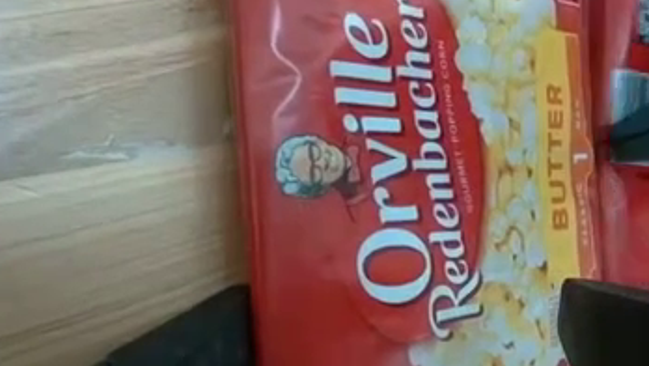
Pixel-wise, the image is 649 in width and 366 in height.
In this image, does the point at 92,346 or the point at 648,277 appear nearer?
the point at 92,346

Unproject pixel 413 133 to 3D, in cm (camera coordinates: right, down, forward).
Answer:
(1.8, -1.0, 12.2)

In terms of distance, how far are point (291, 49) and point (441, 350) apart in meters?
0.067

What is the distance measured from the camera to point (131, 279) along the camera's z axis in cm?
10.4

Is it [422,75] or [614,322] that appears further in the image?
[422,75]

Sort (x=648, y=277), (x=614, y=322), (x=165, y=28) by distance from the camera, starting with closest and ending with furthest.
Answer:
1. (x=614, y=322)
2. (x=165, y=28)
3. (x=648, y=277)

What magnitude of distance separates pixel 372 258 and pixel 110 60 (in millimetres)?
59

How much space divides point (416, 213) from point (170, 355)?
6.1 centimetres

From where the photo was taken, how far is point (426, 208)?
0.404 ft

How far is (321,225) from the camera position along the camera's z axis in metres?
0.111

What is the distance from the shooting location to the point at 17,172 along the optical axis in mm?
95

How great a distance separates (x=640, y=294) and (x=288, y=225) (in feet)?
0.190

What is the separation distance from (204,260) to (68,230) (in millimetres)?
25

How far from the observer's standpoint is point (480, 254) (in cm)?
13.1

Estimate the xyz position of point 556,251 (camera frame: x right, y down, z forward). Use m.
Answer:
(0.057, 0.017, 0.145)

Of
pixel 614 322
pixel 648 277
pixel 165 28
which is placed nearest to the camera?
pixel 614 322

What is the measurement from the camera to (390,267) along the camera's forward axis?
118 millimetres

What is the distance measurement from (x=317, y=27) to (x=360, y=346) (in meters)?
0.060

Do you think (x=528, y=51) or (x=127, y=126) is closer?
(x=127, y=126)

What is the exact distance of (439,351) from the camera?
12.3cm

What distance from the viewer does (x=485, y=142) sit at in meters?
0.134

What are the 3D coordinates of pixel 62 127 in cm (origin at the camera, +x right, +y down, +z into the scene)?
(-4.2, -0.9, 9.9)

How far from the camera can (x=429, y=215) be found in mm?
124
